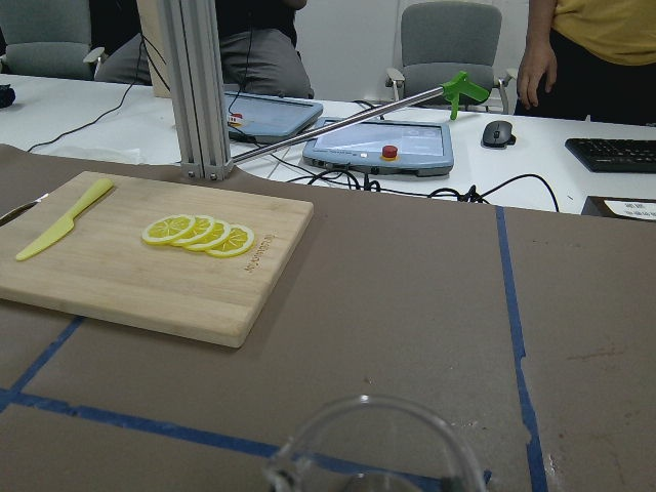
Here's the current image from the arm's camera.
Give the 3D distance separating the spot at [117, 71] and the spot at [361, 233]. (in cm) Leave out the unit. 123.7
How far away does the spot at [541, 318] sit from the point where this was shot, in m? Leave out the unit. 0.452
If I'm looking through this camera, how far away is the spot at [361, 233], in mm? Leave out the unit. 568
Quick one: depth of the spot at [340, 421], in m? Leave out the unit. 0.356
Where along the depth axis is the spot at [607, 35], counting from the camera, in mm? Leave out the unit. 1144
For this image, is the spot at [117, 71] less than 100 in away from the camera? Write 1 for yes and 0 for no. 1
